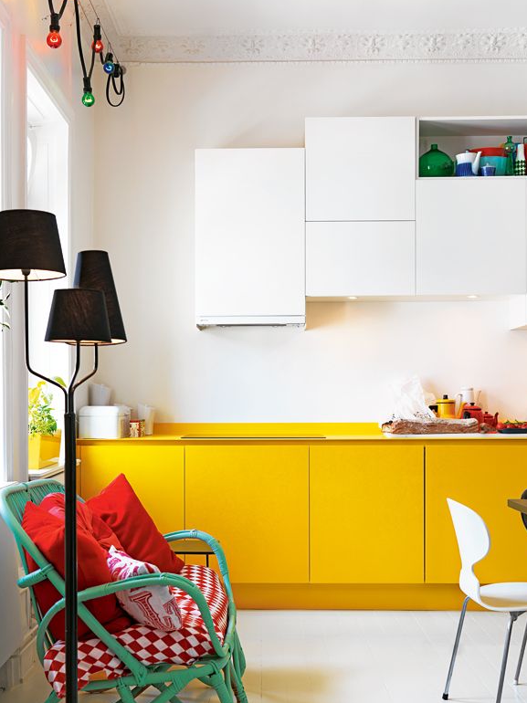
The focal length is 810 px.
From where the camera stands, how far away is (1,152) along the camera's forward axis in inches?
125

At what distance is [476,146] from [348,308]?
1233 millimetres

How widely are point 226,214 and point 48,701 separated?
295cm

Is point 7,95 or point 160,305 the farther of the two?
point 160,305

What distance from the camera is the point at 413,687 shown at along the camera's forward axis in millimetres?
3116

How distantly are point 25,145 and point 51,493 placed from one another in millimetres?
1524

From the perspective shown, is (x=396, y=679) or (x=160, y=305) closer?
(x=396, y=679)

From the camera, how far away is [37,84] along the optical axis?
3.72 m

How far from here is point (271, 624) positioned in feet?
13.2

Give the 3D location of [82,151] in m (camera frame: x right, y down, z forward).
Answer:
(-1.04, -1.14, 4.68)

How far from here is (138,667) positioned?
2246 mm

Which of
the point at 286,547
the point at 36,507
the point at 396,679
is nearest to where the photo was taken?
the point at 36,507

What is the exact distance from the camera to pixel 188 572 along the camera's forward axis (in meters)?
3.01

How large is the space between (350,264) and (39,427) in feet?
6.43

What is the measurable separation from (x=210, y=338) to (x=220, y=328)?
87mm

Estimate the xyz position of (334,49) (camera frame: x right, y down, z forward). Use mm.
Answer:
(426, -1809, 4990)

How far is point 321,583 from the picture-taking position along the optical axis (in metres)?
4.33

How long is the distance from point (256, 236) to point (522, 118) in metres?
1.64

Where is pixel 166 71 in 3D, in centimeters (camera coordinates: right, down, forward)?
(-59, -170, 503)

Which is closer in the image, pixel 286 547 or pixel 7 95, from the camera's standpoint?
pixel 7 95

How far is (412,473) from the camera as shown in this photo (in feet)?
14.2

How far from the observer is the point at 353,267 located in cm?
461

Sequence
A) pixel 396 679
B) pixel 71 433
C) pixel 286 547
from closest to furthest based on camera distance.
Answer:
pixel 71 433
pixel 396 679
pixel 286 547
